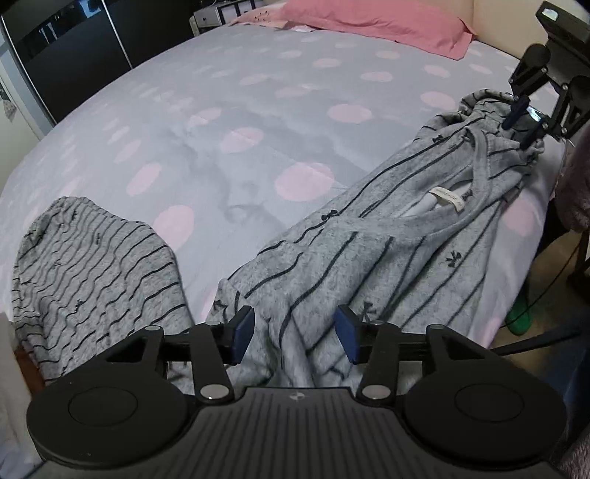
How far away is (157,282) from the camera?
267 millimetres

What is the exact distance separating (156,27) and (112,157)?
6.267 ft

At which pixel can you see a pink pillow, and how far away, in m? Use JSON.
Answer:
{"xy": [375, 22], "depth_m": 0.651}

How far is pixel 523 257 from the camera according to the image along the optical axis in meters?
0.229

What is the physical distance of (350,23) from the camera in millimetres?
699

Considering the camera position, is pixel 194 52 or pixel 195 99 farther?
pixel 194 52

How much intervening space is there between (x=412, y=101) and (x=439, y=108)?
5.1 cm

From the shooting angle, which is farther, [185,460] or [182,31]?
[182,31]

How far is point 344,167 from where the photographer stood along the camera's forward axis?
1.108ft

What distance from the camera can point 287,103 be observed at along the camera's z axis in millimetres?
449

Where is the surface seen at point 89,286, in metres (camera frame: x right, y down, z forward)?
(-0.255, 0.048, 0.272)

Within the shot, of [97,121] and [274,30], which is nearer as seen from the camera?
[97,121]

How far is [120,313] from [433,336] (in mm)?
292

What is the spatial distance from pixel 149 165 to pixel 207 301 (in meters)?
0.291

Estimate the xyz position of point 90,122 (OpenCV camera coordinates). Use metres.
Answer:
(-0.670, -0.409, 0.654)

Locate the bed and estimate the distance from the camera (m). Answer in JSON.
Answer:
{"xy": [240, 122], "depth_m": 0.430}

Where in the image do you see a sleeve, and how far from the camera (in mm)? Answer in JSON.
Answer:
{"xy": [92, 268], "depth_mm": 290}

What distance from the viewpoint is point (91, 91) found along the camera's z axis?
142.2 cm

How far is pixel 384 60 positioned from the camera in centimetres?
53.4

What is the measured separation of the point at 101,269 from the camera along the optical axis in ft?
0.947
